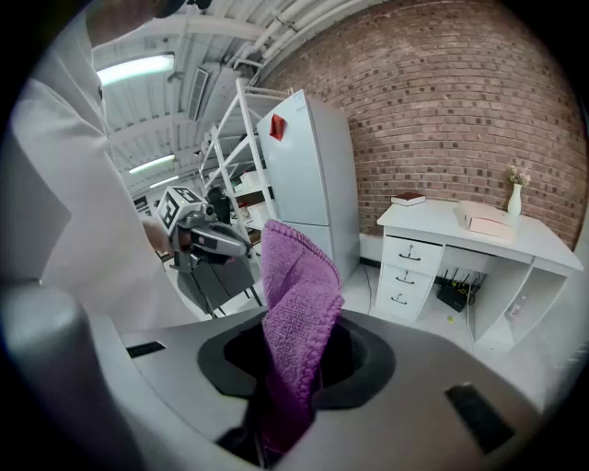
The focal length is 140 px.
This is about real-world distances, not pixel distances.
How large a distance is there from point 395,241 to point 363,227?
0.75 meters

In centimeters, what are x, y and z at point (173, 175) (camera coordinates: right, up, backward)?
(-415.0, 207.2, -359.0)

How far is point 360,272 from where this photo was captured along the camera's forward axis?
1.42 m

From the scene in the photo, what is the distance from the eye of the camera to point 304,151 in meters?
0.80

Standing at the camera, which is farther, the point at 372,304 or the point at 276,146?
the point at 372,304

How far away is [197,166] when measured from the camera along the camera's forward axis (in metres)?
3.98

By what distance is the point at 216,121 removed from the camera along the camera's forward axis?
1.64 meters

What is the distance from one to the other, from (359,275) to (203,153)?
3.54 m

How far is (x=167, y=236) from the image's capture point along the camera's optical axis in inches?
8.45

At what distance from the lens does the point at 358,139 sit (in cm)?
103.2

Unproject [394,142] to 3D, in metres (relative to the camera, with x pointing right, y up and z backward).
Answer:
(0.786, 0.748, -0.839)

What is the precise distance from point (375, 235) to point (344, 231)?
454mm

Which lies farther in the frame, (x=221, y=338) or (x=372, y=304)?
(x=372, y=304)

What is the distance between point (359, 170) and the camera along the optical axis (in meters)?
1.17

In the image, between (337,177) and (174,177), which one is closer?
(337,177)

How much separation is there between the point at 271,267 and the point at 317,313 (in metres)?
0.04

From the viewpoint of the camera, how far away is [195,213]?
0.751ft

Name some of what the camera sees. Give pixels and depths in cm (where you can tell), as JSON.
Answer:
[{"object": "dark book", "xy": [407, 199], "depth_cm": 78.8}, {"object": "brick wall", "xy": [443, 100]}, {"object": "purple cloth", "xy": [299, 295], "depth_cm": 7.3}, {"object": "small vase", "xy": [515, 196]}]
